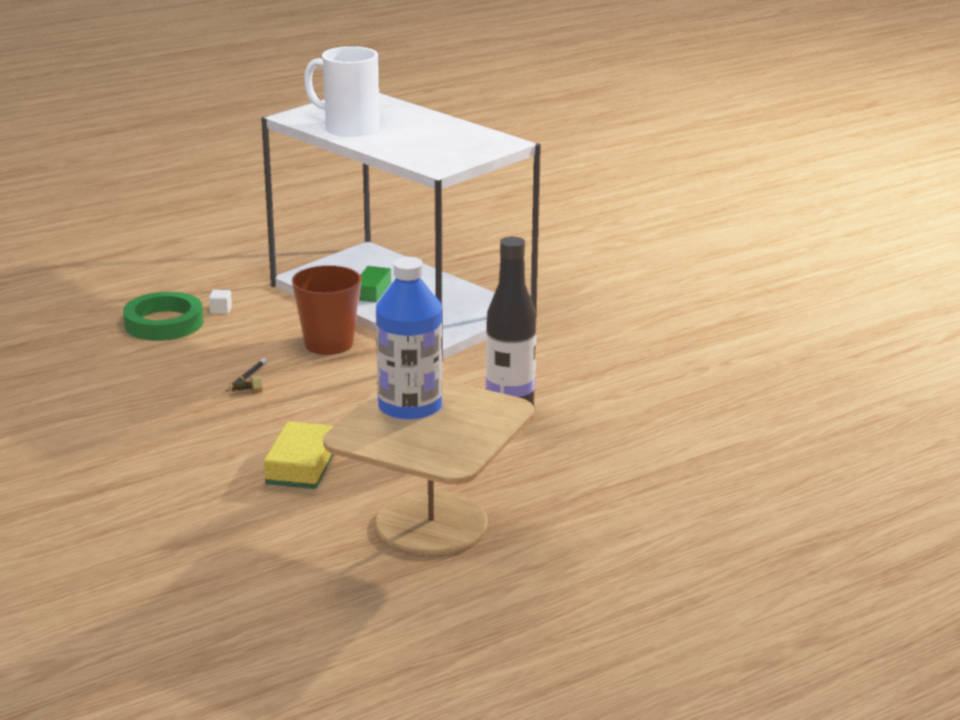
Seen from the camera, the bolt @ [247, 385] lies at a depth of 2.05 metres.
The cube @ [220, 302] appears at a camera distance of 2.25 metres.
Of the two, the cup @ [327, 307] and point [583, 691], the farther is the cup @ [327, 307].
